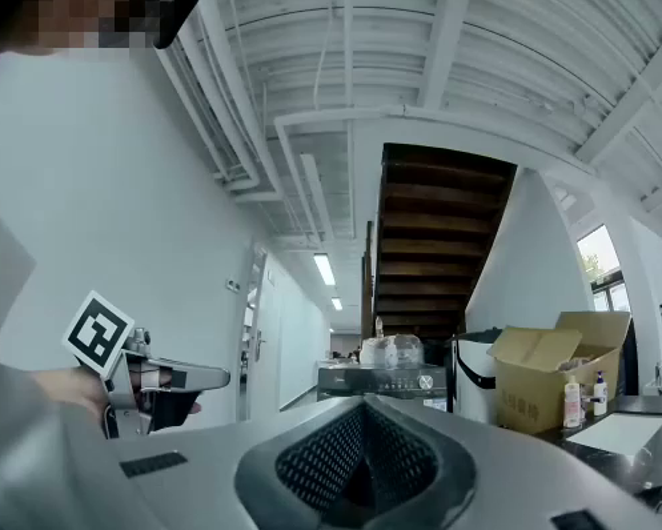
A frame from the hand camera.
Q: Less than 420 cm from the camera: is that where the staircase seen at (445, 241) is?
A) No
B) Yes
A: B
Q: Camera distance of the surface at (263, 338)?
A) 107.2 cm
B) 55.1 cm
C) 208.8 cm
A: C
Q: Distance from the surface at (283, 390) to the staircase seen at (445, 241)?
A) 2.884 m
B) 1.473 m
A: A
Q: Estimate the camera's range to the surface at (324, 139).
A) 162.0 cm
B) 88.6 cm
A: A
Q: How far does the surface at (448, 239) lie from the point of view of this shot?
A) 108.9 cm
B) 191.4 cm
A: B
